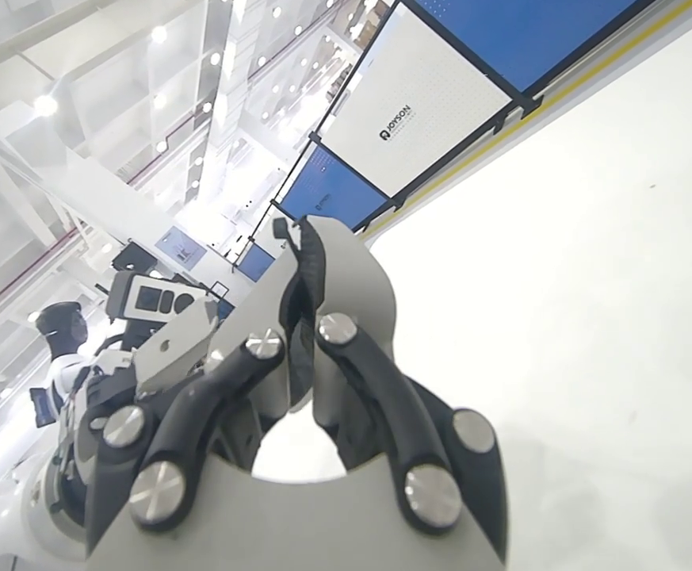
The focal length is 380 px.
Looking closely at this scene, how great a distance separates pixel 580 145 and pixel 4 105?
678.0cm

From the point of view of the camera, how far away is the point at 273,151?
745.8 centimetres

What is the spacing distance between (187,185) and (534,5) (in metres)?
7.49

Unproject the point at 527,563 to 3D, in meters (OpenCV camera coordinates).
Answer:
(0.086, 0.133, 0.197)

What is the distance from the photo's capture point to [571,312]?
0.27m

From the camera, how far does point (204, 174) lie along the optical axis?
7.53 metres

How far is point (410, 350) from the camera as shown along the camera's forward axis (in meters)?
0.41

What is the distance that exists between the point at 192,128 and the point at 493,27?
7283 millimetres

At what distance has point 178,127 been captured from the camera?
290.24 inches

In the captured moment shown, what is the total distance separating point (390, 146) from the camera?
2946 mm

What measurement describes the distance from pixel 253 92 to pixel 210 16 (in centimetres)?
170.0

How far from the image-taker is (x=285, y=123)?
7.47 meters

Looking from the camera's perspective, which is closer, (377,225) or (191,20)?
(377,225)

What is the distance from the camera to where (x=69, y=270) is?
673.9cm

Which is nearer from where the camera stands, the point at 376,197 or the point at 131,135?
the point at 376,197

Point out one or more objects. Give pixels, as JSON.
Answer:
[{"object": "zip tie", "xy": [283, 229]}]

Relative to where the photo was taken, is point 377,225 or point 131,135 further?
point 131,135

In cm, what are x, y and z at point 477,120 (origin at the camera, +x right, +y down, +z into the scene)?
(92.7, -118.0, 251.9)
